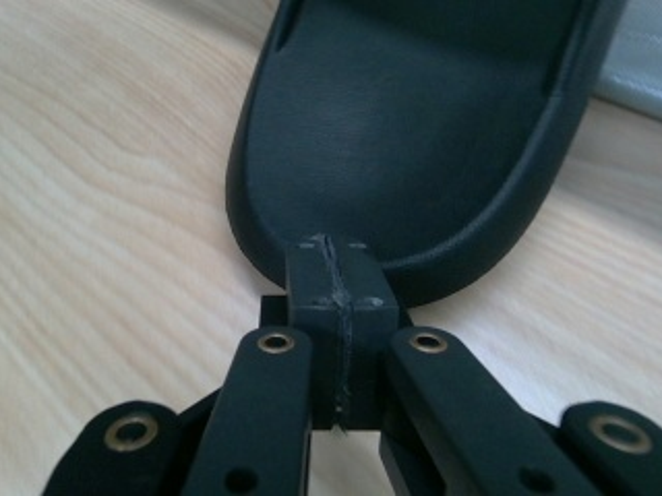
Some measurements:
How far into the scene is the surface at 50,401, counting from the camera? 0.123 m
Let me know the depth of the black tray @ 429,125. 0.126 m
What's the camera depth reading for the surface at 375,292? 0.082 m
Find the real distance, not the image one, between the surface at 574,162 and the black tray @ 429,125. 0.053 m
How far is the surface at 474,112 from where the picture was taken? 0.123 m
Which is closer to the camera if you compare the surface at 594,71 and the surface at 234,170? The surface at 594,71
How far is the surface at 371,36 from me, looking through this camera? 0.147 m
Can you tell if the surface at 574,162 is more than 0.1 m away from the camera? Yes
